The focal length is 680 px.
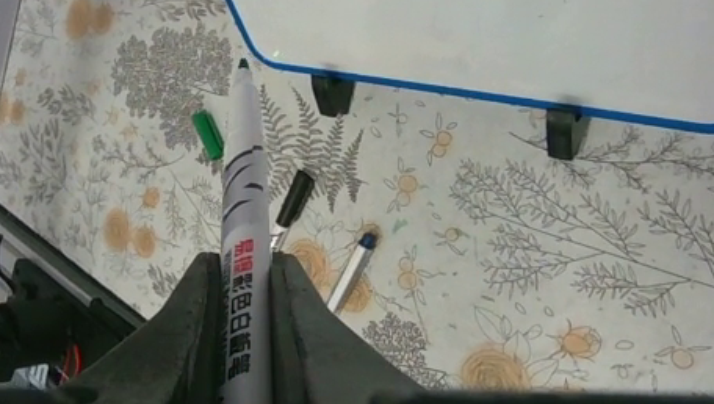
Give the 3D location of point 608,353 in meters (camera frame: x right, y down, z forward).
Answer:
(0.128, 0.078, 0.377)

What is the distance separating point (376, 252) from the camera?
45.1 centimetres

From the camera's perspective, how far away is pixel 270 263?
126mm

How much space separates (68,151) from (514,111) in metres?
0.445

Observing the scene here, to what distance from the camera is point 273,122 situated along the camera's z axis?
49.9 cm

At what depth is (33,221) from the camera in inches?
26.49

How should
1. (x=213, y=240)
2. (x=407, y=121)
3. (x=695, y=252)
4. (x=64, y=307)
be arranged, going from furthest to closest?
(x=64, y=307), (x=213, y=240), (x=407, y=121), (x=695, y=252)

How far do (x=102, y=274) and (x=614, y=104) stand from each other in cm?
45.9

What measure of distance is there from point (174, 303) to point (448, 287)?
0.334 metres

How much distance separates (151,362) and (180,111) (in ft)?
1.632

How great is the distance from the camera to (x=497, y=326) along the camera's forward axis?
0.409m

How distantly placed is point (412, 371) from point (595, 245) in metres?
0.135

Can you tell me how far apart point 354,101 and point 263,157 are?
0.317 m

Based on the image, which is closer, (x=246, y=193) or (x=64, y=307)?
(x=246, y=193)

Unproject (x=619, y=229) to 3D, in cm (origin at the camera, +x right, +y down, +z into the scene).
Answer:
(13.3, 1.4, 37.5)

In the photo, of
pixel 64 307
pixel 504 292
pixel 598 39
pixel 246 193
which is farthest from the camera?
pixel 64 307

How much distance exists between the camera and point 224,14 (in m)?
0.527

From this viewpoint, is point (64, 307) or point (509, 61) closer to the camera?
point (509, 61)

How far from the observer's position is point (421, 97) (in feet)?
1.429

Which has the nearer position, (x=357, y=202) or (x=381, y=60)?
(x=381, y=60)

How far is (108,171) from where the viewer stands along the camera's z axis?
0.605 m

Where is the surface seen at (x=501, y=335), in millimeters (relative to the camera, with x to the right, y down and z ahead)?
(81, 76, 407)

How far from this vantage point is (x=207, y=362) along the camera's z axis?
8.2 centimetres
